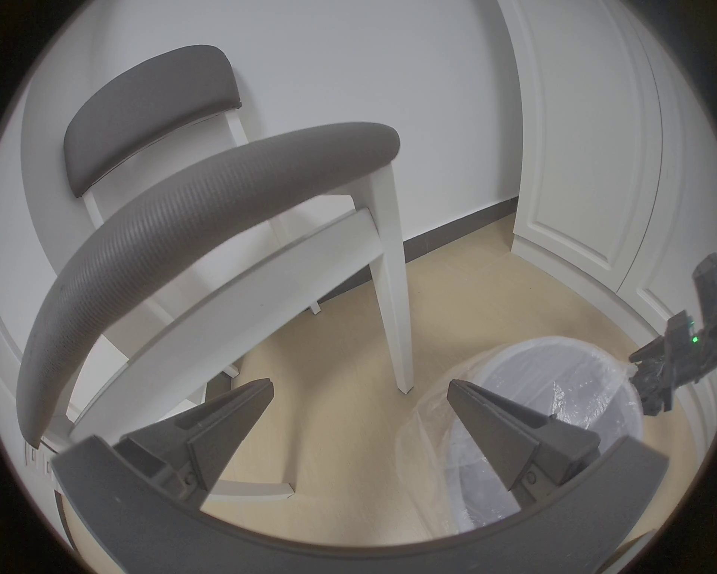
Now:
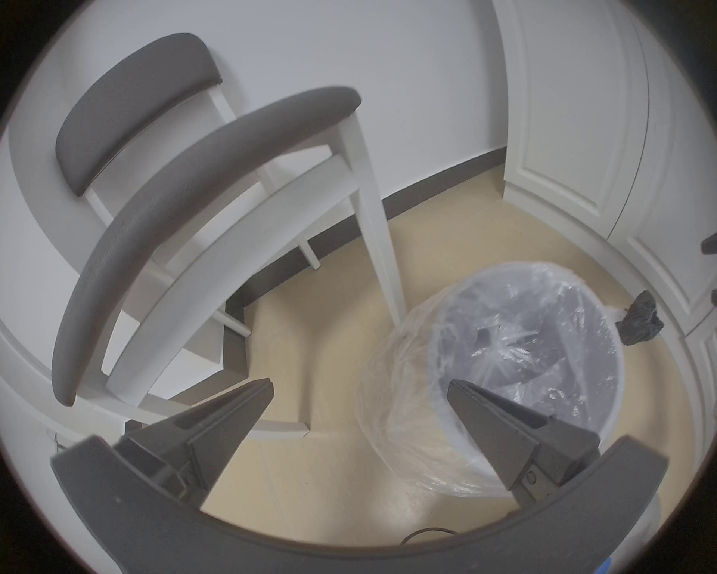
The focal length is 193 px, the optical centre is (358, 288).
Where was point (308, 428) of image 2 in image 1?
[293, 490]
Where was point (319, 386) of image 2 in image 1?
[308, 446]
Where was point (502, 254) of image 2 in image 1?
[511, 311]
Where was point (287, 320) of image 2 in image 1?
[279, 366]
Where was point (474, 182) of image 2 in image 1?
[482, 233]
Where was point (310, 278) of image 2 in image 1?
[308, 323]
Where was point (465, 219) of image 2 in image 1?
[474, 272]
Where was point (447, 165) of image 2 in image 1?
[457, 215]
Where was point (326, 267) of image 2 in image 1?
[327, 313]
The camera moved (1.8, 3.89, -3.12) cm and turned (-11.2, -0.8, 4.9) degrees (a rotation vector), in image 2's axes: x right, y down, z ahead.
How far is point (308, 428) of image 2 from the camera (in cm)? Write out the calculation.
In image 1: (293, 490)
Lens distortion: too large to triangulate
Depth ≈ 36.4 cm
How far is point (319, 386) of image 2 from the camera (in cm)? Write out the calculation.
In image 1: (308, 446)
Lens distortion: too large to triangulate
Depth ≈ 41.9 cm
